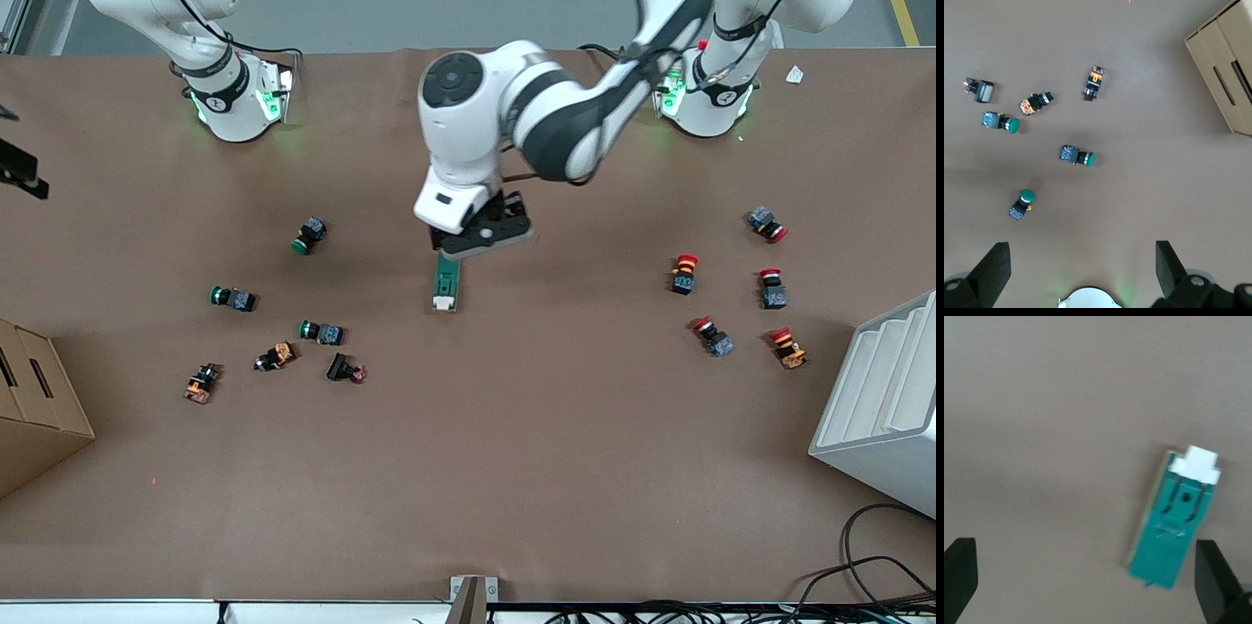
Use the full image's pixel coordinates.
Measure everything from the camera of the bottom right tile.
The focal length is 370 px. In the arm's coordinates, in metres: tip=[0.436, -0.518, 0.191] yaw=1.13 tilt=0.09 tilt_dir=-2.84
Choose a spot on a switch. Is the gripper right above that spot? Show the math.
Switch: at (1175, 521)
Going straight down, the gripper lands at: (1112, 478)
Offset right in the picture ≈ 0.057 m
Offset up in the picture ≈ -0.033 m
Picture right, in the arm's axes = (cos(yaw), sin(yaw)) = (cos(1.13), sin(1.13)) = (0.427, 0.904)
Picture up, in the arm's axes = (-sin(yaw), cos(yaw)) = (-0.904, 0.427)
Move = offset right × picture right + offset up × picture up = 0.057 × (0.427, 0.904) + (-0.033) × (-0.904, 0.427) = (0.054, 0.037) m
Goal = tip + move = (0.436, -0.518) + (0.054, 0.037) = (0.490, -0.481) m
Distance to move = √(0.054² + 0.037²) = 0.065 m
Lined up (within 0.02 m)? 0.065 ≥ 0.02, so no
